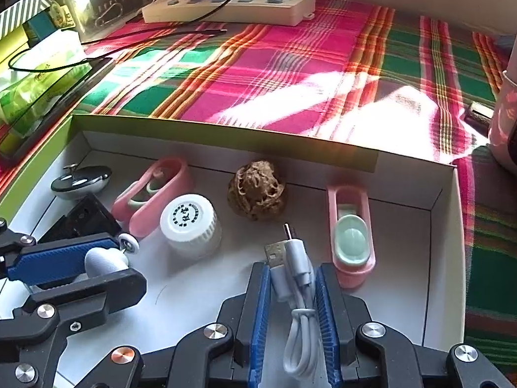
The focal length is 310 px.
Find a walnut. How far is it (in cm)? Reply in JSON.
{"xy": [257, 191], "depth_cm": 13.3}
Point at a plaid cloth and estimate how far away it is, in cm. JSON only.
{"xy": [378, 79], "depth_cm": 23.0}
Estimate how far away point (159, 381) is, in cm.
6.3
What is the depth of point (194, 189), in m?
0.165
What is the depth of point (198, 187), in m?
0.166
